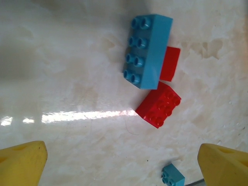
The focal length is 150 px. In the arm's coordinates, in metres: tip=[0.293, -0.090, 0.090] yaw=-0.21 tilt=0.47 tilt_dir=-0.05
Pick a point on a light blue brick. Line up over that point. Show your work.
Light blue brick: at (149, 50)
Where the gripper would land: (89, 102)
Offset right in the image ~ 0.046 m
Offset up in the image ~ 0.053 m
Image right, in the arm's axes = (cos(yaw), sin(yaw)) = (cos(-0.21), sin(-0.21)) = (0.978, -0.208)
Image up, in the arm's axes = (-sin(yaw), cos(yaw)) = (0.208, 0.978)
Move = offset right * image right + offset up * image up = 0.046 * (0.978, -0.208) + 0.053 * (0.208, 0.978) = (0.056, 0.042) m
Target = tip + move = (0.293, -0.090) + (0.056, 0.042) = (0.349, -0.048) m
Length of the move = sqrt(0.056**2 + 0.042**2) = 0.070 m
Lined up already (within 0.02 m)? 0.070 >= 0.02, so no
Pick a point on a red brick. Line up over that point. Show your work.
Red brick: at (158, 104)
Where the gripper would land: (89, 102)
Offset right in the image ~ 0.073 m
Offset up in the image ~ -0.009 m
Image right, in the arm's axes = (cos(yaw), sin(yaw)) = (cos(-0.21), sin(-0.21)) = (0.978, -0.208)
Image up, in the arm's axes = (-sin(yaw), cos(yaw)) = (0.208, 0.978)
Move = offset right * image right + offset up * image up = 0.073 * (0.978, -0.208) + (-0.009) * (0.208, 0.978) = (0.070, -0.024) m
Target = tip + move = (0.293, -0.090) + (0.070, -0.024) = (0.363, -0.114) m
Length of the move = sqrt(0.070**2 + (-0.024)**2) = 0.074 m
Lined up already (within 0.02 m)? 0.074 >= 0.02, so no
